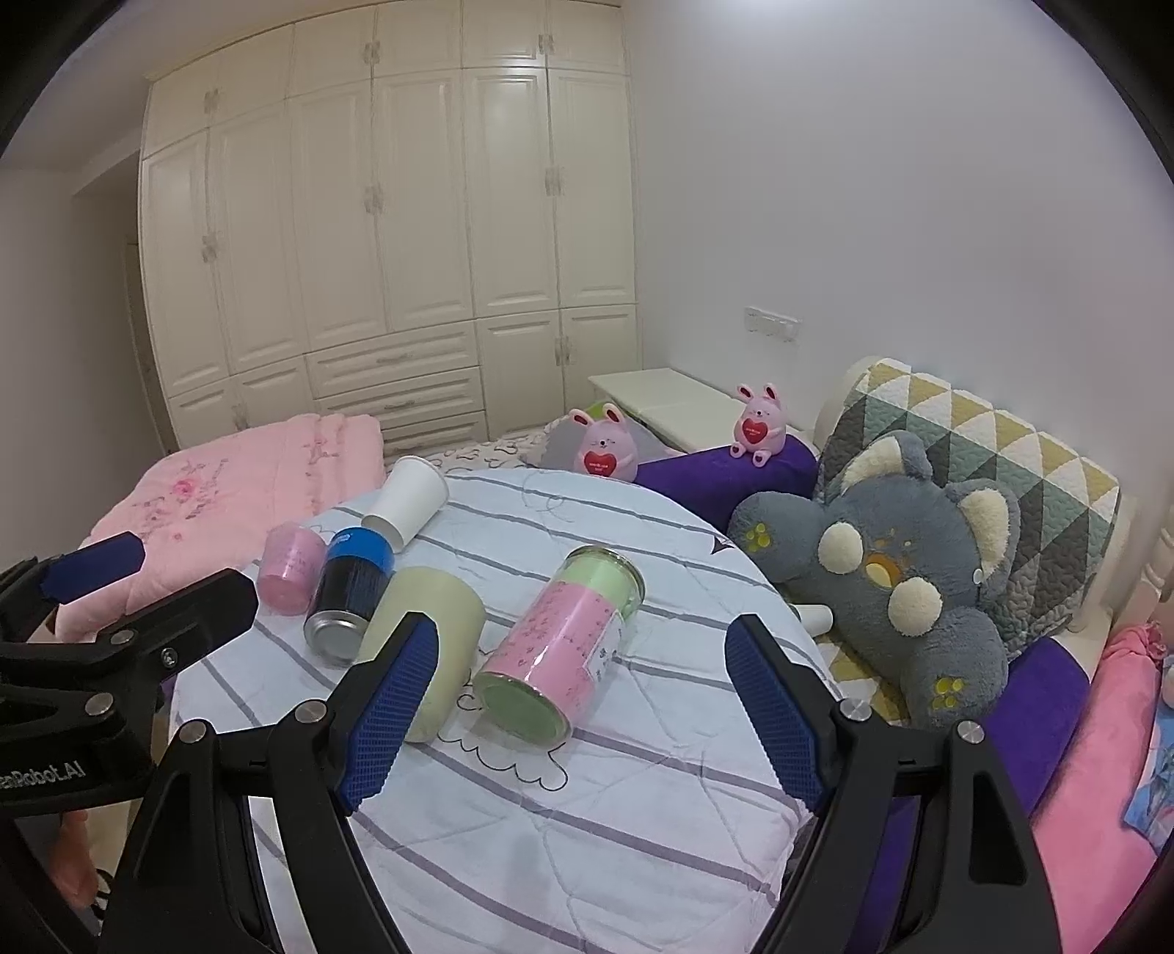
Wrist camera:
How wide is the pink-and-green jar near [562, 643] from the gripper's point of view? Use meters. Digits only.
0.061

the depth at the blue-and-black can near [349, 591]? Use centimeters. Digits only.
30.4

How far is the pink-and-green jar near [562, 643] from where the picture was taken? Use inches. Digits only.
10.0

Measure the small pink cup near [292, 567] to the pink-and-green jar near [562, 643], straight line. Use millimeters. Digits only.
262

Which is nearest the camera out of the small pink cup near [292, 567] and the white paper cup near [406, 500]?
small pink cup

